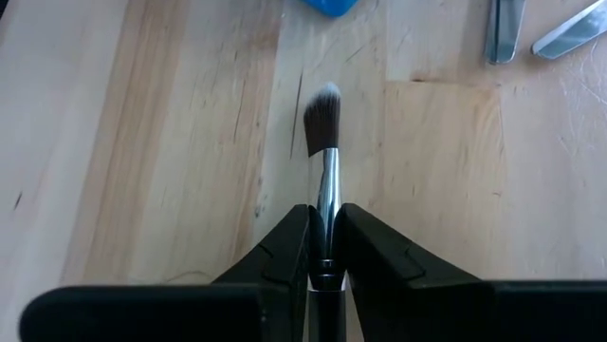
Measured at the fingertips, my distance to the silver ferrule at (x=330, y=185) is 1.7 cm.
